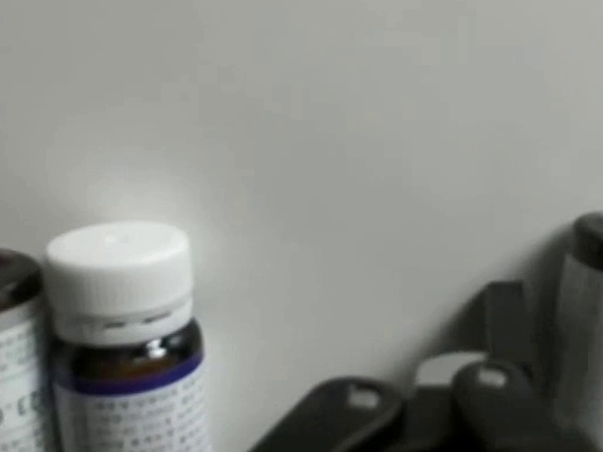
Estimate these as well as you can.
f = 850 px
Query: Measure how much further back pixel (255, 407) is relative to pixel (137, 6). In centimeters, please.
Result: about 2.3cm
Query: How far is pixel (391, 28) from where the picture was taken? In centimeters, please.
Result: about 14.6cm
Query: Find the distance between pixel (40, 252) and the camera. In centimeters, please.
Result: about 15.8cm
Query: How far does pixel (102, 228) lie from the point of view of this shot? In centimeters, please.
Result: about 15.3cm
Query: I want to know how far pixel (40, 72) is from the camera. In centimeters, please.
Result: about 14.8cm
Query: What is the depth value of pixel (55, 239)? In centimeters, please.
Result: about 14.9cm
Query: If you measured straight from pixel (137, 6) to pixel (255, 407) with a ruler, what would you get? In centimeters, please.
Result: about 7.5cm
